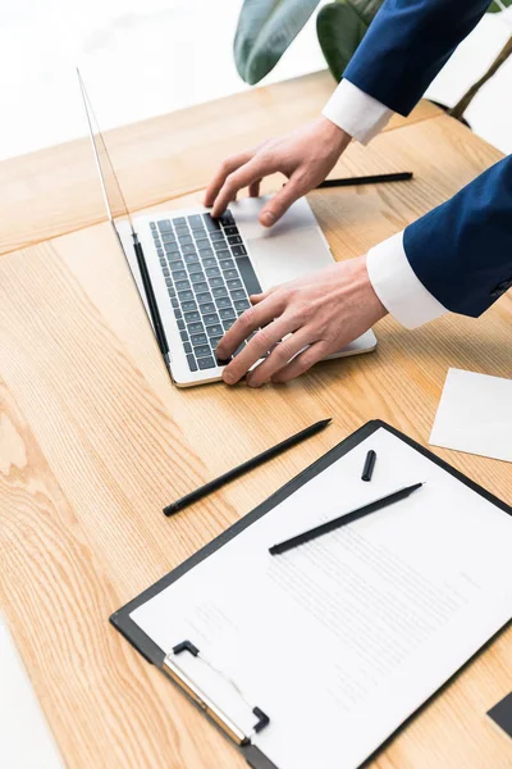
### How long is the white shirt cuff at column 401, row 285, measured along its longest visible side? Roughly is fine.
0.1 meters

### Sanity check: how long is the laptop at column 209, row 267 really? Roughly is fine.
0.3 meters

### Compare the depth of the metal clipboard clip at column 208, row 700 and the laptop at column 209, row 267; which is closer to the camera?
the metal clipboard clip

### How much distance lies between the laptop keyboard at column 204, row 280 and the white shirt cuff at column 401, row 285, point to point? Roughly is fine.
0.2 meters

